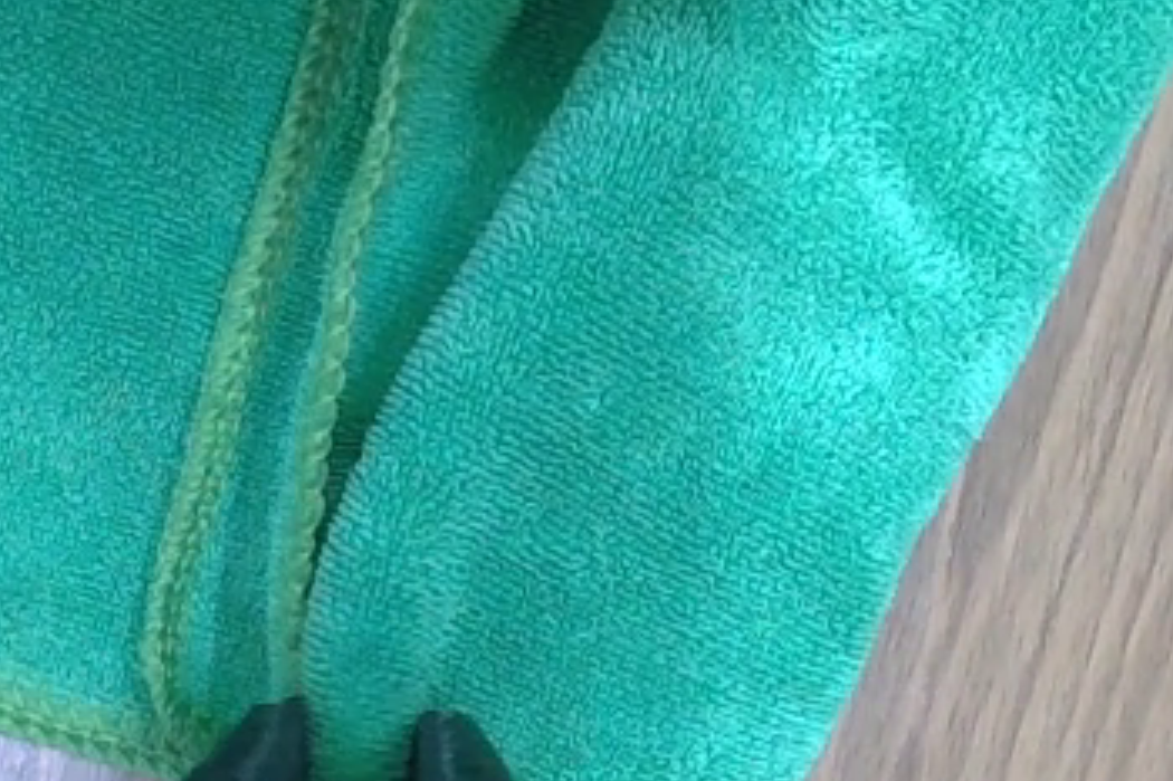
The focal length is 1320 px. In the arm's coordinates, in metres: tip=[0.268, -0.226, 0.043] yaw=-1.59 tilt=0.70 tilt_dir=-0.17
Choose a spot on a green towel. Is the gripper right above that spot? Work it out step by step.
Green towel: at (92, 259)
Spot straight below the gripper: (360, 731)
Gap right in the picture: about -0.029 m
Gap up in the picture: about 0.053 m
Picture right, in the arm's axes = (cos(yaw), sin(yaw)) = (cos(-1.59), sin(-1.59)) = (-0.019, -1.000)
Picture up, in the arm's axes = (-sin(yaw), cos(yaw)) = (1.000, -0.019)
Move = gap right * picture right + gap up * picture up = -0.029 * (-0.019, -1.000) + 0.053 * (1.000, -0.019) = (0.054, 0.028) m
New position = tip + move = (0.268, -0.226) + (0.054, 0.028) = (0.322, -0.198) m
Length of the move = sqrt(0.054^2 + 0.028^2) = 0.061 m
Lined up (within 0.02 m)? 0.061 >= 0.02, so no
